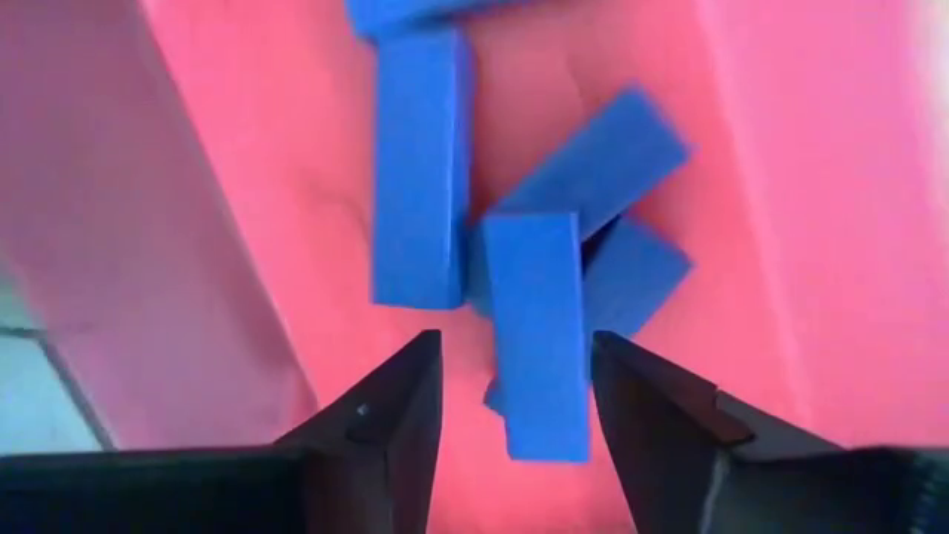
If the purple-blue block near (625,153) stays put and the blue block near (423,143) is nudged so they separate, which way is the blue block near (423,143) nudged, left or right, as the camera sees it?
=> left
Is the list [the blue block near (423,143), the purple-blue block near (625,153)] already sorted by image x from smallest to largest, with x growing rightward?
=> yes
